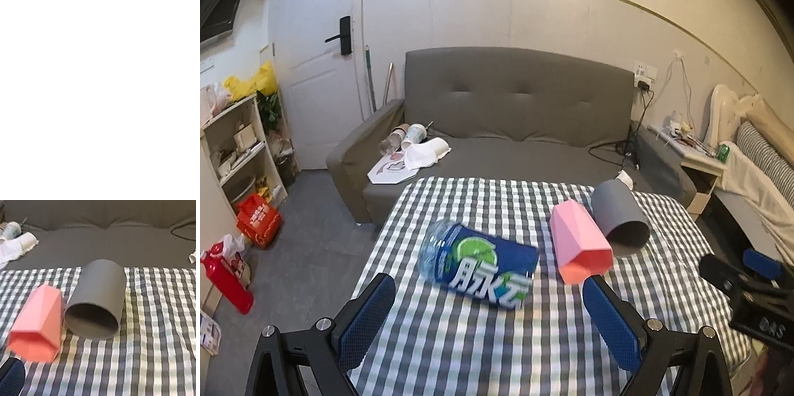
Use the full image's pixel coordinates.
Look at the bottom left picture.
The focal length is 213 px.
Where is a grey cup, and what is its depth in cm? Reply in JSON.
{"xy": [99, 300], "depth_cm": 24.2}
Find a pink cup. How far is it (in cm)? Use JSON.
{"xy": [40, 324], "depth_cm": 22.8}
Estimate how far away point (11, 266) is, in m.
0.812
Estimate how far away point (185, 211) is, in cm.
98.3
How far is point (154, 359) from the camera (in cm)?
25.8
